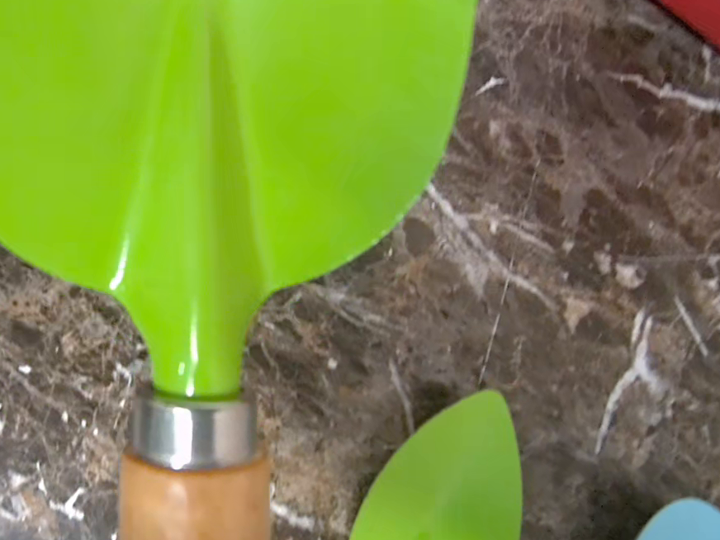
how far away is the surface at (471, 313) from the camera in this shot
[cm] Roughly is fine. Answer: ~28cm.
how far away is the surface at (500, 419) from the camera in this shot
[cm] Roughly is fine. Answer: ~26cm.
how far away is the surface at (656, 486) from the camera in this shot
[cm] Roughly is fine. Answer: ~31cm.
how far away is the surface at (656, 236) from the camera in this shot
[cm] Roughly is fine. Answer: ~34cm.
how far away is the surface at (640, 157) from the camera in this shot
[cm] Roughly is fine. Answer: ~34cm.
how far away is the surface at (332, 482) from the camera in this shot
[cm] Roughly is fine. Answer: ~24cm.
